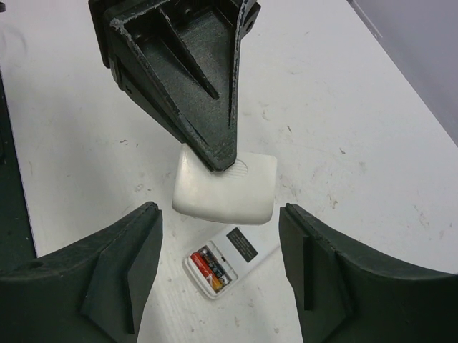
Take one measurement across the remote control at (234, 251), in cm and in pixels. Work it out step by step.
True span: about 5.2 cm
Edge pixels: (220, 232), (249, 272)
Span in the image = sqrt((249 - 220)^2 + (272 - 232)^2) = 49 px
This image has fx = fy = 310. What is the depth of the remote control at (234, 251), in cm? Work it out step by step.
Depth = focal length * true span / span in the image = 310 * 5.2 / 49 = 32.9 cm
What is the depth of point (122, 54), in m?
0.148
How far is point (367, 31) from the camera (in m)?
0.691
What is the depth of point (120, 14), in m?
0.137
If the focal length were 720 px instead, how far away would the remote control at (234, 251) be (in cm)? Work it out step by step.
Depth = focal length * true span / span in the image = 720 * 5.2 / 49 = 76.4 cm
